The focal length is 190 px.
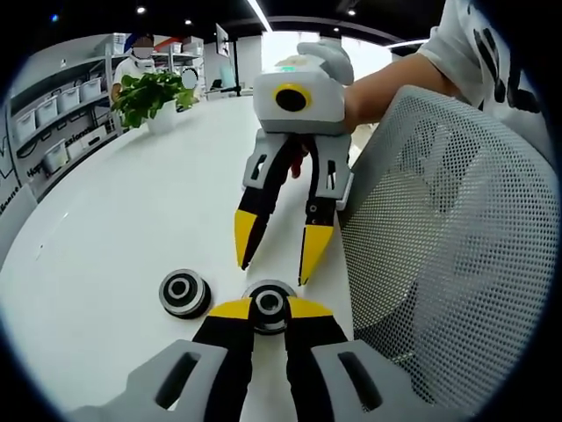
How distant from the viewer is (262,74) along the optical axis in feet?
0.356

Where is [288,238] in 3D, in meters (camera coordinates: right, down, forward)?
(0.012, 0.027, 0.192)

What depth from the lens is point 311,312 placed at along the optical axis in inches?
3.52

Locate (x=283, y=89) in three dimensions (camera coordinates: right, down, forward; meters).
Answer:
(0.005, -0.088, 0.111)

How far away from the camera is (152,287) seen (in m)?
0.140

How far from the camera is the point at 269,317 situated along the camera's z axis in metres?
0.114

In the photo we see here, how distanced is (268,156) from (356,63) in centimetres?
576.7

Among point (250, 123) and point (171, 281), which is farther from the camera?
point (250, 123)

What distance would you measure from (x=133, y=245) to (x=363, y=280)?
272 millimetres

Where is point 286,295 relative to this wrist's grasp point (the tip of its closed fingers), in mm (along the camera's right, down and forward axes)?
(4, 2, 11)

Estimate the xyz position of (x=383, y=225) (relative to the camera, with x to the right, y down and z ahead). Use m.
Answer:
(0.116, 0.014, 0.178)

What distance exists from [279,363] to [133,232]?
0.230 m

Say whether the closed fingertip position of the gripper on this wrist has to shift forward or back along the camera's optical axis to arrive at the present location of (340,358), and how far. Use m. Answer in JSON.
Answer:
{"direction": "back", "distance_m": 0.065}

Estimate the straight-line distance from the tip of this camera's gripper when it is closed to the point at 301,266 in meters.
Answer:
0.032

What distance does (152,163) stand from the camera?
1.198 feet

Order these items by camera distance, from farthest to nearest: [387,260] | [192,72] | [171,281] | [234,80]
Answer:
[192,72] > [234,80] > [387,260] > [171,281]

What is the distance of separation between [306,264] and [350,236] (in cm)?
11.3

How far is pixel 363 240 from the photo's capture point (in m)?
0.198

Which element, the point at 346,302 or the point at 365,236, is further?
the point at 365,236

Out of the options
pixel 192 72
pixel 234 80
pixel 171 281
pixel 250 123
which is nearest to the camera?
pixel 171 281

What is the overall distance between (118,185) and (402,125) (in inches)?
20.42

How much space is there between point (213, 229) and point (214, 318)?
0.441 ft

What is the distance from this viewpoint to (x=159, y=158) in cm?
38.6

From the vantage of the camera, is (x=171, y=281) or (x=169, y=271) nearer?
(x=171, y=281)

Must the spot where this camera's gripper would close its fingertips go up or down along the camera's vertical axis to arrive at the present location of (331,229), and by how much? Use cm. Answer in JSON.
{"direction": "up", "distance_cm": 4.7}

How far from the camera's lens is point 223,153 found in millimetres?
371

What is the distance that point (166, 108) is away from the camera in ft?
1.872
